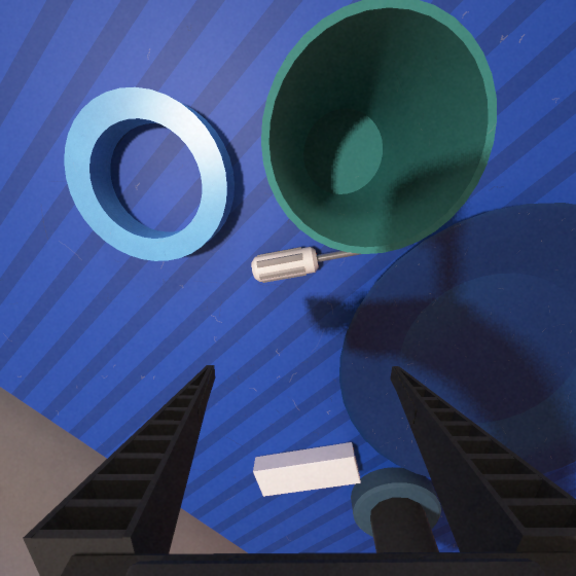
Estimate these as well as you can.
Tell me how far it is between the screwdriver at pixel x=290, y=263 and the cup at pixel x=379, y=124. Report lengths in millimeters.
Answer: 108 mm
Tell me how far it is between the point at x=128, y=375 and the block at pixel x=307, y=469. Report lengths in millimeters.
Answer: 196 mm
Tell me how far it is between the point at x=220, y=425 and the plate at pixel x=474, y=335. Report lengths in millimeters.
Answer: 251 mm
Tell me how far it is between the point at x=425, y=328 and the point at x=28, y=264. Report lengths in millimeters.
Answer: 337 mm
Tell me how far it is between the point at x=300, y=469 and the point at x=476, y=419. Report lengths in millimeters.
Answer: 174 mm
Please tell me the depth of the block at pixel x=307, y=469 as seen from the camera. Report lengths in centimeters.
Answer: 30.5 cm
